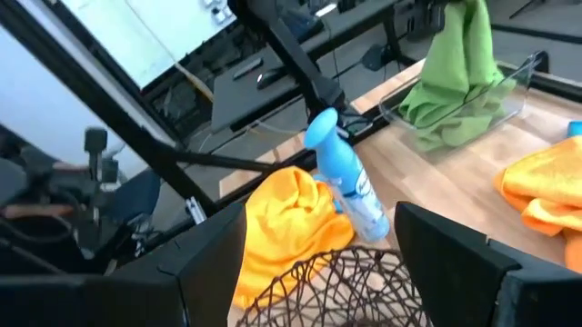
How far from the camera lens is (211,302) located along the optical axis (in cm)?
7.5

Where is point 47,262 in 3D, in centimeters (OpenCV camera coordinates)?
(-171.3, 67.6, 200.5)

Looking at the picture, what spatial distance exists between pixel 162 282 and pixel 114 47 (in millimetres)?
3245

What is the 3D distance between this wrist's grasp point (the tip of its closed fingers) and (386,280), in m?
0.33

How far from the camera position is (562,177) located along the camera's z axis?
1.222 feet

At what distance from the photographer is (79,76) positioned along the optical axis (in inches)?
19.69

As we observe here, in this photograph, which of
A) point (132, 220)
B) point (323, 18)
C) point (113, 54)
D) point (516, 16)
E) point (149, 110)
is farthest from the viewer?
point (149, 110)

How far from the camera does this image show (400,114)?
1.894 ft

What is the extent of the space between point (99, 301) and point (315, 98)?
2.019 feet

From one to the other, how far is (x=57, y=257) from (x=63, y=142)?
947 millimetres

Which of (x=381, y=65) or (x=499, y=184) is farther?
(x=381, y=65)

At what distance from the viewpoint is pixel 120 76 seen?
275.2cm

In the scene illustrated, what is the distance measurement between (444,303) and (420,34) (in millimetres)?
3238

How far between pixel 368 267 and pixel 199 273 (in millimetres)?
374

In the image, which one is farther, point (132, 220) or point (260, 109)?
point (132, 220)

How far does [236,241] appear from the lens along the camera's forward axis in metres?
0.09

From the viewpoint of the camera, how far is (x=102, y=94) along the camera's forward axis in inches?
20.86

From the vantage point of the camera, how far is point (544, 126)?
506mm

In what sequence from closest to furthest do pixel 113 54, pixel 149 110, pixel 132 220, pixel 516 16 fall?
pixel 132 220
pixel 516 16
pixel 113 54
pixel 149 110

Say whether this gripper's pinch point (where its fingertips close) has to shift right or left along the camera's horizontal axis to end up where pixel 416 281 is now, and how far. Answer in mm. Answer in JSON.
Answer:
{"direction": "right", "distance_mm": 27}

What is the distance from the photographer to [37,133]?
2297 millimetres

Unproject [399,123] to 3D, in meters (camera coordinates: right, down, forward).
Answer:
(0.197, -0.080, 0.563)

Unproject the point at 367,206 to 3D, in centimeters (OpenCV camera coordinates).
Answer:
(10.8, 6.4, 44.7)

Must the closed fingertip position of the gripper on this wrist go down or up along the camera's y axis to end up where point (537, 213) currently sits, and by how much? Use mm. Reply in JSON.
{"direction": "down", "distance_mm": 43}

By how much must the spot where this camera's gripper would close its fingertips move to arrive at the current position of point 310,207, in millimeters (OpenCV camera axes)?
(17, 66, 473)

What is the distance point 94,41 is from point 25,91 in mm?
713

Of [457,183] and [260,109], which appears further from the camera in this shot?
[260,109]
